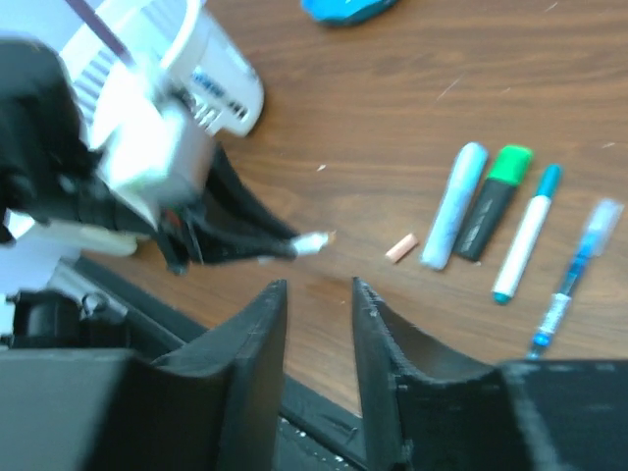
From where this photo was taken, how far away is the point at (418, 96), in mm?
421
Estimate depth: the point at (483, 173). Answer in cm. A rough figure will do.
35
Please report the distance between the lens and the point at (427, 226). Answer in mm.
366
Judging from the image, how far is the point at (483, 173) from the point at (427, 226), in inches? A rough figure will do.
3
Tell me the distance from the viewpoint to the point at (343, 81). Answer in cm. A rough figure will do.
49
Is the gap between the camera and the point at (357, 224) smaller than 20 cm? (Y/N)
N
